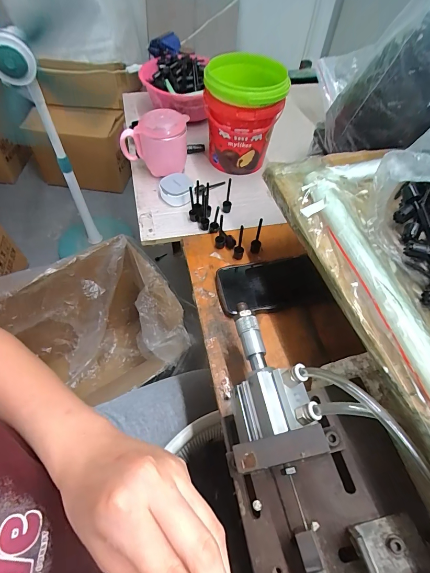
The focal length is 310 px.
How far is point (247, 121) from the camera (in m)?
0.47
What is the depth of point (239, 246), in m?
0.44
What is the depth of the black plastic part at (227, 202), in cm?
49.3
